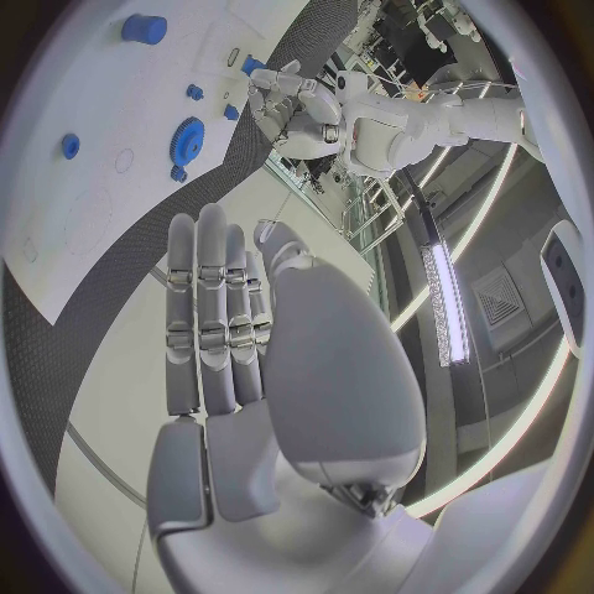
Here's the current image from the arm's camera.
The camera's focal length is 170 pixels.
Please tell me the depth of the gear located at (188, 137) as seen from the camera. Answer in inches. 6.6 in.
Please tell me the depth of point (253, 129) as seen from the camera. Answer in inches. 14.0 in.
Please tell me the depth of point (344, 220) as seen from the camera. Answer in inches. 104.4 in.
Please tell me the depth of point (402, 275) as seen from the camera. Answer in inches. 93.9 in.
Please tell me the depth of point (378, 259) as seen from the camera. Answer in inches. 105.9 in.
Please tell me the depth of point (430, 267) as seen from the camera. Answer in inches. 20.2 in.
